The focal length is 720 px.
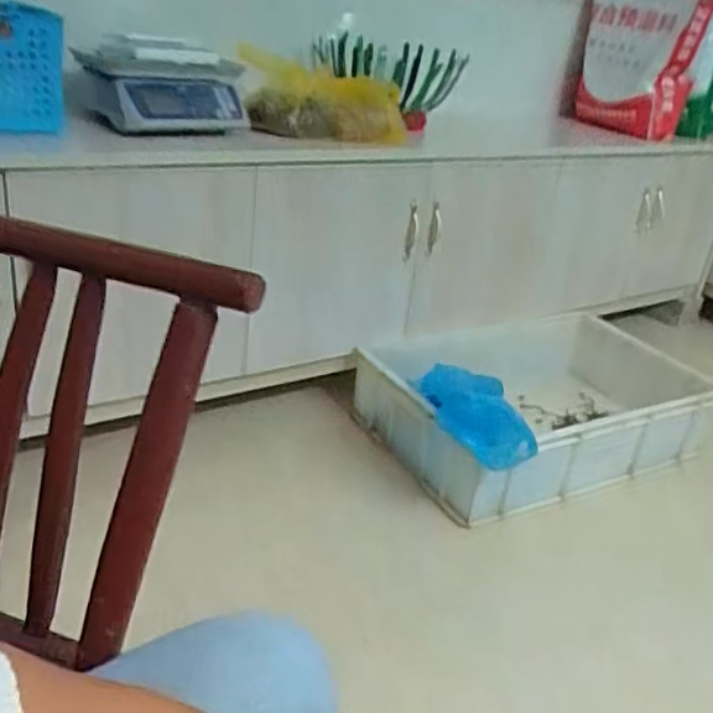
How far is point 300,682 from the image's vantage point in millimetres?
428

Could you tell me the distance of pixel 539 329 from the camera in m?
1.643

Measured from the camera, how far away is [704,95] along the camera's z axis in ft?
6.175

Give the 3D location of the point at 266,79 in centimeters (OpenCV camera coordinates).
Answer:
(-18.8, -57.9, 151.2)

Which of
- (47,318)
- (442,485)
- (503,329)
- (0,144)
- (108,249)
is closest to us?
(108,249)

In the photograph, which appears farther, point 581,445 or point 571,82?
point 571,82

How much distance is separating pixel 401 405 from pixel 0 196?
78.5cm

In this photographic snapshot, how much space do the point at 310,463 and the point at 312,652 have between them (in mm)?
966

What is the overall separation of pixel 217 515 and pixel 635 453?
2.757ft

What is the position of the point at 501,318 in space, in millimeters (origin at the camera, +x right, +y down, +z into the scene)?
(334, -87, 1658)

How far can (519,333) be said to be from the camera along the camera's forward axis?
65.24 inches

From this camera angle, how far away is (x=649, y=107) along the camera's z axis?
6.147 feet

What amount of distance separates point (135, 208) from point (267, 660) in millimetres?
1070

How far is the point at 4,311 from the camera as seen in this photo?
113.9 centimetres

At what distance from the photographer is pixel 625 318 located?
2281 mm

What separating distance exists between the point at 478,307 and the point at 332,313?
341 mm

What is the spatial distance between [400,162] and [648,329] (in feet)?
4.115

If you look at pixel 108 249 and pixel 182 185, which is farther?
pixel 182 185

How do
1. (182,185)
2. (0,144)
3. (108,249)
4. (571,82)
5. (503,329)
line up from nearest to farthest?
(108,249) < (0,144) < (182,185) < (503,329) < (571,82)

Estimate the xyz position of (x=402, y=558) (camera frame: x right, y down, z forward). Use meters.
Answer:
(0.078, 0.341, 1.219)

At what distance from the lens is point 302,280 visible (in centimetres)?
157.1

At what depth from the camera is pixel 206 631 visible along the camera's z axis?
433 mm
